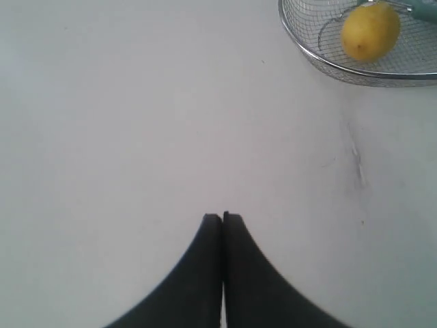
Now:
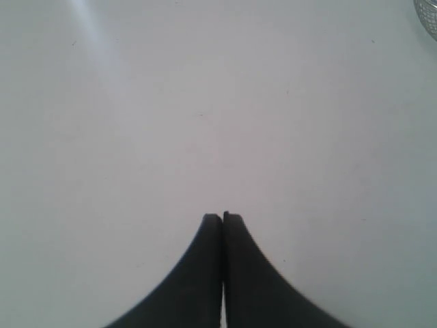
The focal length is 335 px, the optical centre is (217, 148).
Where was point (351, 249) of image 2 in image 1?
hidden
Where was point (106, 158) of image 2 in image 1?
[47, 238]
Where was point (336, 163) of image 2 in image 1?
[248, 205]
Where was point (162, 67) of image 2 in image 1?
[76, 120]
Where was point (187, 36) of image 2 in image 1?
[93, 75]
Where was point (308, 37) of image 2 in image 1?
[210, 65]
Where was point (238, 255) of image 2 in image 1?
on the gripper
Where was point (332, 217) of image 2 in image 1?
hidden
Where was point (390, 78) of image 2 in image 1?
[282, 107]
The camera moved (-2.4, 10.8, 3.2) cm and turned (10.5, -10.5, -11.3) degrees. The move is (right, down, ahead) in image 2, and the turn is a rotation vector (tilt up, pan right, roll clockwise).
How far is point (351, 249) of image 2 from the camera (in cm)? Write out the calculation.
In image 1: hidden, so can't triangulate
Depth by eye ~ 21.5 cm
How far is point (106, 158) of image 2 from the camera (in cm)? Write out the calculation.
In image 1: (47, 238)
Lens distortion: small
Without the rotation = (47, 238) rotated by (-10.5, 10.5, 11.3) degrees = (91, 268)
Disparity in y = 268 - 158 = 110 px
Pixels from centre = 268 - 148 = 120 px
Depth = (focal length * move down - pixels from centre * move ahead) / disparity = (335 * 10.8 - 120 * 3.2) / 110 = (3618 - 384) / 110 = 3234 / 110 = 29.4 cm
